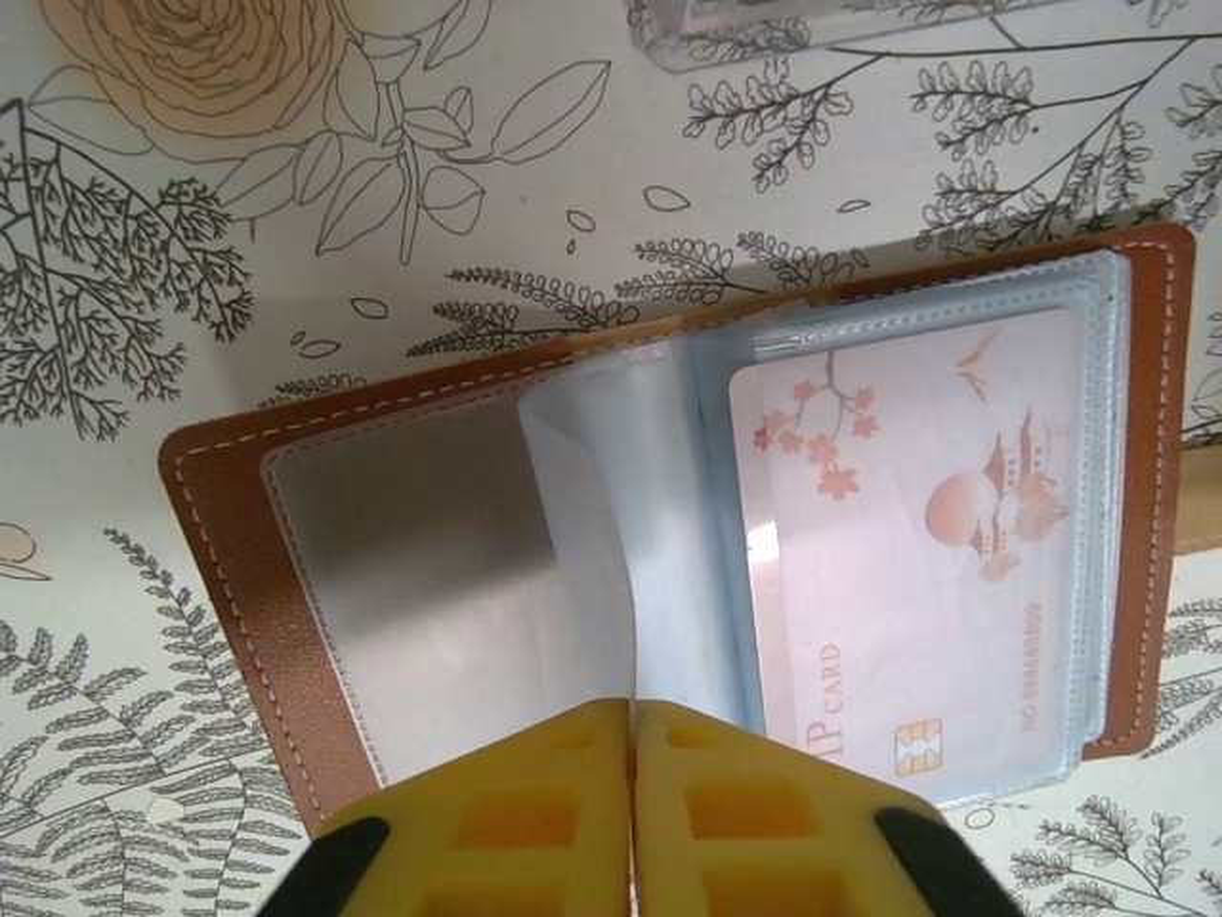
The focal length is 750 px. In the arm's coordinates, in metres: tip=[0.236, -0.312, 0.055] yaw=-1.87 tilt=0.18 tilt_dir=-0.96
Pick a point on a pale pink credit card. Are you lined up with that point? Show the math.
Pale pink credit card: at (909, 463)
Going straight down, the gripper lands at: (607, 609)
Offset right in the picture: about 0.047 m
Offset up in the picture: about 0.025 m
Picture right, in the arm's axes = (cos(yaw), sin(yaw)) = (cos(-1.87), sin(-1.87)) = (-0.295, -0.956)
Picture up, in the arm's axes = (-sin(yaw), cos(yaw)) = (0.956, -0.295)
Move = offset right * picture right + offset up * picture up = 0.047 * (-0.295, -0.956) + 0.025 * (0.956, -0.295) = (0.010, -0.052) m
Target = tip + move = (0.236, -0.312) + (0.010, -0.052) = (0.246, -0.364) m
Distance to move = sqrt(0.010^2 + (-0.052)^2) = 0.053 m
Lined up (within 0.02 m)? 0.053 >= 0.02, so no
